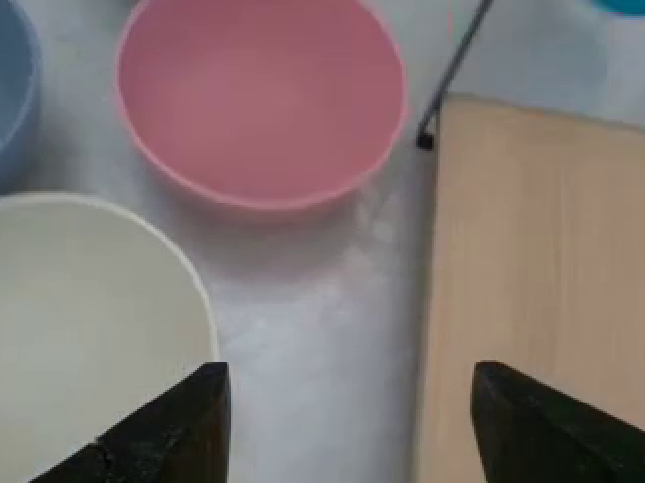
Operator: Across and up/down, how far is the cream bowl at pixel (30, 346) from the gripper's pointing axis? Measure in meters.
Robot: Move the gripper 0.152 m to the left and 0.095 m down.
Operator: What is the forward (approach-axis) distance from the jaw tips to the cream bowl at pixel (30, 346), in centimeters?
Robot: Approximately 21.3 cm.
